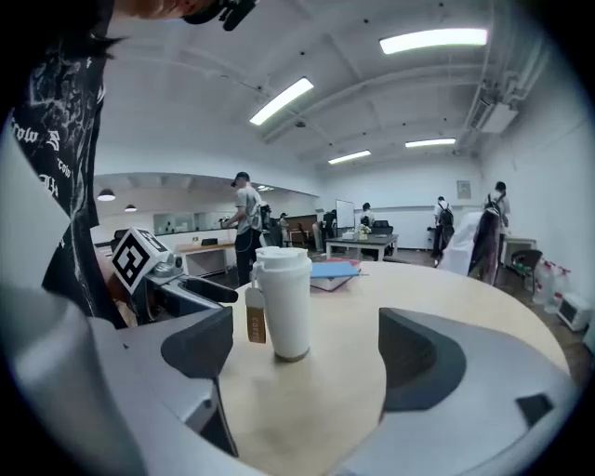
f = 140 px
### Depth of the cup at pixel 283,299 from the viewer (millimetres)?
Estimated at 183 mm.

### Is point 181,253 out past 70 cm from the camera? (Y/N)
Y

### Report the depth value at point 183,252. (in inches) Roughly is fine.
Somewhere near 64 in.

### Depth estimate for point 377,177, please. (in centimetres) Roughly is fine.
432 cm, roughly.

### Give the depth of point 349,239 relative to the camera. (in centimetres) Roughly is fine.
Close to 186 cm.

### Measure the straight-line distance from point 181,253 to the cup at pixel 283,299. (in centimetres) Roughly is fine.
They're about 217 cm apart.

